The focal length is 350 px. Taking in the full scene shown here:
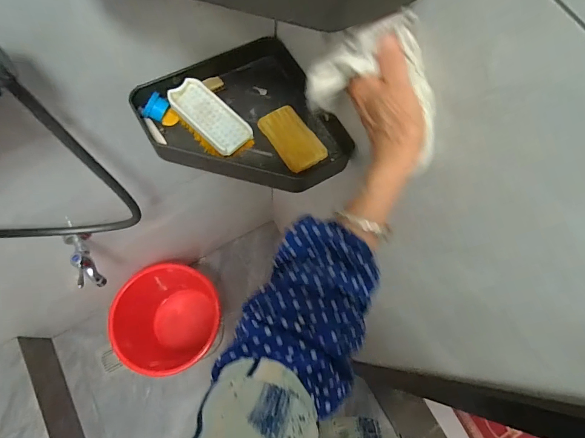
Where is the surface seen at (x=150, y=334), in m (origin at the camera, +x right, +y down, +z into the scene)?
(-0.461, 0.374, 1.149)

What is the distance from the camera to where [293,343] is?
0.286 meters

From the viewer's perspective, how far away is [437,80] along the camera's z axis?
308mm

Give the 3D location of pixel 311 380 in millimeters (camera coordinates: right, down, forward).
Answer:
(15, 129, 283)

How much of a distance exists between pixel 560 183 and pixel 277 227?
115.0cm

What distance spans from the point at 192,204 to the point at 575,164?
3.005 feet

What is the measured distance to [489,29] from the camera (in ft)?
0.799

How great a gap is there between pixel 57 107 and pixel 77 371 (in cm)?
104.7

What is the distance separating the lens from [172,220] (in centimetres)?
99.6

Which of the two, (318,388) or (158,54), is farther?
(158,54)

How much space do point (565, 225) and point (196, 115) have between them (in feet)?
1.452

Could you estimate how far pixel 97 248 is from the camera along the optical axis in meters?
0.882

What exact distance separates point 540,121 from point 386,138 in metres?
0.113

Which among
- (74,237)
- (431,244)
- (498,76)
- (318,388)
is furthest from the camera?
(74,237)

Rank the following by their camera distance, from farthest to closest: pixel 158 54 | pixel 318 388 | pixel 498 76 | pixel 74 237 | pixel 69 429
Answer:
pixel 69 429
pixel 74 237
pixel 158 54
pixel 318 388
pixel 498 76

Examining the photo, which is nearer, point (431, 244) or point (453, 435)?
point (431, 244)

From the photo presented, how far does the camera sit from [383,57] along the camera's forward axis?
0.309 meters

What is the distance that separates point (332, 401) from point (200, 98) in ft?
1.408

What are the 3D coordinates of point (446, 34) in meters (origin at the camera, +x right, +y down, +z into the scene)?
(0.119, -0.144, 0.276)

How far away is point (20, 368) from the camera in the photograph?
1.035 meters

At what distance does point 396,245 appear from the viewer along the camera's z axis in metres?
0.524

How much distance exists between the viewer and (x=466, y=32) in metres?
0.260

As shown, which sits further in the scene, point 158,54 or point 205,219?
point 205,219
